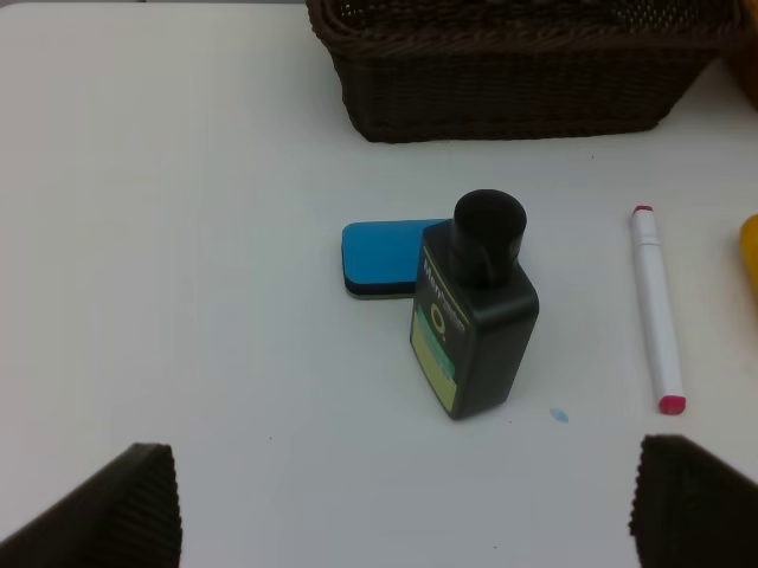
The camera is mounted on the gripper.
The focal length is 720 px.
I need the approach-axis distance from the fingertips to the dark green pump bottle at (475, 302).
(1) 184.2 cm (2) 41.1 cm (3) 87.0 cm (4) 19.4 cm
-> (4) 19.4 cm
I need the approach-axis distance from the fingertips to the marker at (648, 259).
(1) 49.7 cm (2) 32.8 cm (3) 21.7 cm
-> (2) 32.8 cm
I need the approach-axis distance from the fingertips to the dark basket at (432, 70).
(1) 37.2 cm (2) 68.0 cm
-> (1) 37.2 cm
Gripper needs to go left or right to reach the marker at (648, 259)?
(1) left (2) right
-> (2) right
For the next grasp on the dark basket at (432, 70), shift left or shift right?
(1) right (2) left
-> (1) right
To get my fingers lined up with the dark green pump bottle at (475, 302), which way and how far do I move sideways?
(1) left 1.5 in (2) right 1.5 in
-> (2) right 1.5 in
